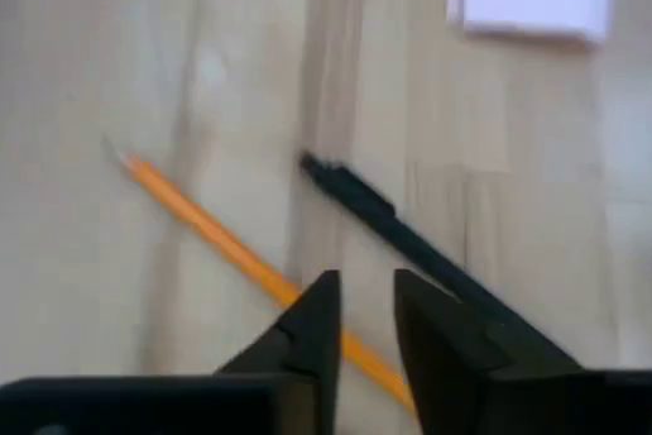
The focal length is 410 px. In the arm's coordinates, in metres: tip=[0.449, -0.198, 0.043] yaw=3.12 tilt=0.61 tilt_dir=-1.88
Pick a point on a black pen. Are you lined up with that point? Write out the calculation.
Black pen: pixel (411, 247)
Going straight down, the gripper lands at: (327, 290)
Offset right in the picture ≈ 0.033 m
Offset up in the picture ≈ 0.017 m
Picture right, in the arm's axes = (cos(yaw), sin(yaw)) = (cos(3.12), sin(3.12)) = (-1.000, 0.022)
Picture up, in the arm's axes = (-sin(yaw), cos(yaw)) = (-0.022, -1.000)
Move = offset right × picture right + offset up × picture up = 0.033 × (-1.000, 0.022) + 0.017 × (-0.022, -1.000) = (-0.033, -0.016) m
New position = tip + move = (0.449, -0.198) + (-0.033, -0.016) = (0.416, -0.214) m
Length of the move = √((-0.033)² + (-0.016)²) = 0.037 m
Lined up (within 0.02 m)? 0.037 ≥ 0.02, so no
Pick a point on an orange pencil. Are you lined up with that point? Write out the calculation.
Orange pencil: pixel (223, 238)
Going straight down, the gripper lands at: (327, 290)
Offset right in the picture ≈ -0.040 m
Offset up in the picture ≈ 0.019 m
Picture right, in the arm's axes = (cos(yaw), sin(yaw)) = (cos(3.12), sin(3.12)) = (-1.000, 0.022)
Picture up, in the arm's axes = (-sin(yaw), cos(yaw)) = (-0.022, -1.000)
Move = offset right × picture right + offset up × picture up = -0.040 × (-1.000, 0.022) + 0.019 × (-0.022, -1.000) = (0.040, -0.020) m
New position = tip + move = (0.449, -0.198) + (0.040, -0.020) = (0.489, -0.218) m
Length of the move = √(0.040² + (-0.020)²) = 0.045 m
Lined up (within 0.02 m)? 0.045 ≥ 0.02, so no
